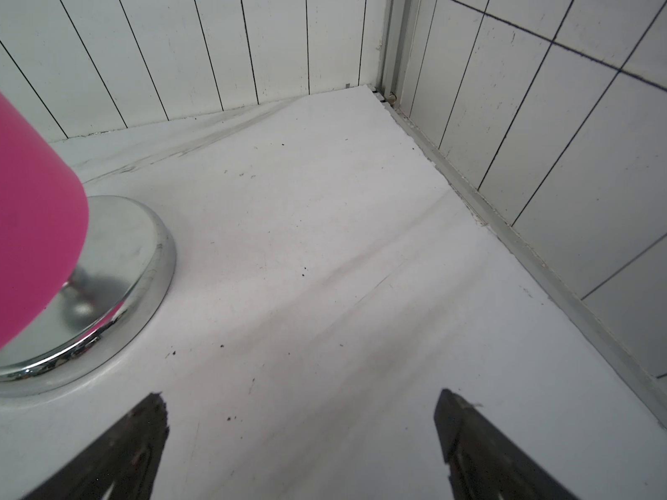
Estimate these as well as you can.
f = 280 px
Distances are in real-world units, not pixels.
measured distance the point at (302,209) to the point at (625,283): 24.1 cm
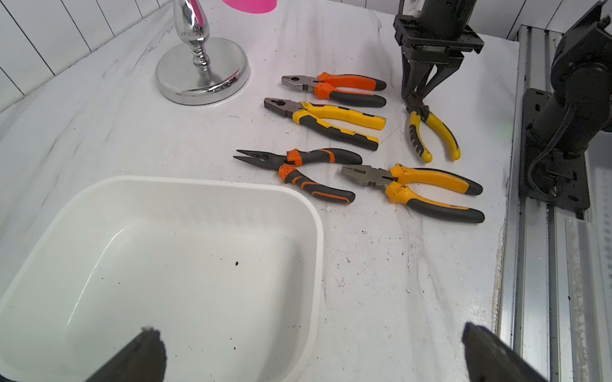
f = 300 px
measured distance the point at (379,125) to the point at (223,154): 21.0 cm
